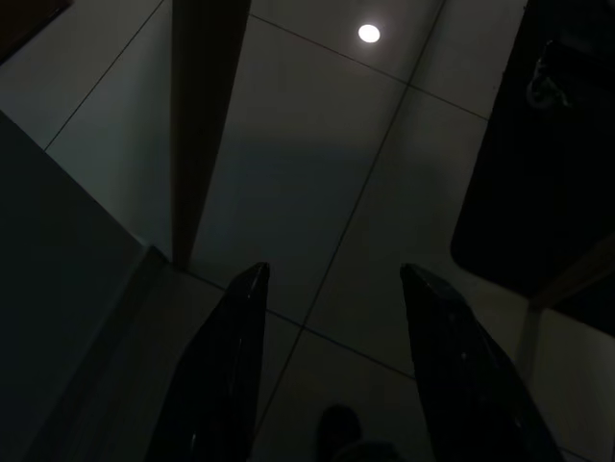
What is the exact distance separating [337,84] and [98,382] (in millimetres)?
775

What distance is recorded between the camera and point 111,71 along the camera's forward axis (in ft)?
2.815

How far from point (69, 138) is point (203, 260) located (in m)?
0.399

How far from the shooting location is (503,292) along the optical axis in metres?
0.785

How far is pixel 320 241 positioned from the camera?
2.539ft

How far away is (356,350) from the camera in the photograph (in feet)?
2.331

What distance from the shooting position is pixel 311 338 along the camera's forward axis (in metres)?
0.708

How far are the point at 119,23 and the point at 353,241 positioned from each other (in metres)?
0.742

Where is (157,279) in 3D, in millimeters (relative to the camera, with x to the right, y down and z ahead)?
(-277, 86, 706)

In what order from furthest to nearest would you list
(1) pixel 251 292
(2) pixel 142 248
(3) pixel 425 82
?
1. (3) pixel 425 82
2. (2) pixel 142 248
3. (1) pixel 251 292

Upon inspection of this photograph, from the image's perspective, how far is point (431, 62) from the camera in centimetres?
94.2

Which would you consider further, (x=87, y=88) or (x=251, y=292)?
(x=87, y=88)

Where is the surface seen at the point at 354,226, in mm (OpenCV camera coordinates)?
(95, -12, 794)

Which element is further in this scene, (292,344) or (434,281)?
(292,344)

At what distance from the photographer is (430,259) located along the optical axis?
2.593ft

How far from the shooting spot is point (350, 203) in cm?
80.9

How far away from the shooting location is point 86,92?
0.836m

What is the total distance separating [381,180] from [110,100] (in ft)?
2.033

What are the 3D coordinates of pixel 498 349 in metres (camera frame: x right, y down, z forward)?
(0.039, 0.024, 0.079)

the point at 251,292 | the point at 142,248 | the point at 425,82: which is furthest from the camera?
the point at 425,82

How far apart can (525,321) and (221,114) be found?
2.381 feet

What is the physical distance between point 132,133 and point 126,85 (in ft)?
0.405
